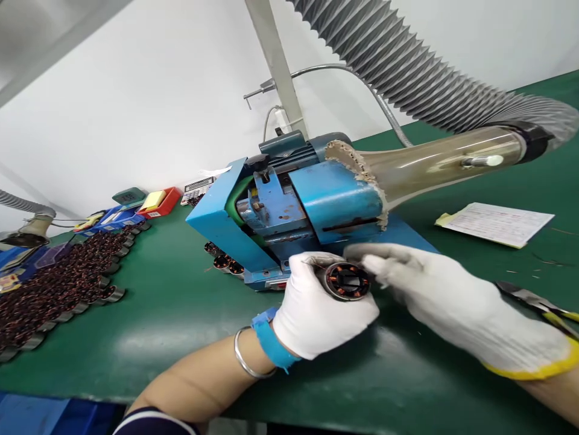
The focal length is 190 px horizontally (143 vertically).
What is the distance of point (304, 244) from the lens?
0.279 m

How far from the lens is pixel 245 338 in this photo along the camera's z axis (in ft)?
0.690

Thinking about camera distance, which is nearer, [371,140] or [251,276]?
[251,276]

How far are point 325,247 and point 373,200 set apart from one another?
4.37 inches

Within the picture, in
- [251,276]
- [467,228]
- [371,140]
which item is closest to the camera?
[251,276]

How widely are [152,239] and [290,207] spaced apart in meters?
0.634

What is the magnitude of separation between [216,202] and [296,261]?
0.407 feet

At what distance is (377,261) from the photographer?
191mm

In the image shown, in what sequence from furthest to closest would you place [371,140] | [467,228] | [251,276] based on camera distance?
1. [371,140]
2. [467,228]
3. [251,276]

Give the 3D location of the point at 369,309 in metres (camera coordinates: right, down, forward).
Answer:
(0.070, 0.112, 0.199)

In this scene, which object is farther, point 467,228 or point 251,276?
point 467,228

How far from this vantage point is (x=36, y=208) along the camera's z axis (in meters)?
0.676

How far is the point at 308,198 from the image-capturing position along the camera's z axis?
231mm

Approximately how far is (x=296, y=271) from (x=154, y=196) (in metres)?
0.855

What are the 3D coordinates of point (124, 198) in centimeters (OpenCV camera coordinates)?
(-81.7, -12.8, 78.3)

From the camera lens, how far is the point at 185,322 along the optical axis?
1.081 ft

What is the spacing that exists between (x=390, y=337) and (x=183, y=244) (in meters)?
0.547

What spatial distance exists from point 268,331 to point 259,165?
0.290 meters

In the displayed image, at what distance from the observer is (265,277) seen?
0.312m

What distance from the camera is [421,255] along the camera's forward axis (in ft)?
0.715

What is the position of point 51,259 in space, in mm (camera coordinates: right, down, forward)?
(-1001, 240, 591)

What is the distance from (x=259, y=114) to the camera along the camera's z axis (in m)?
0.639
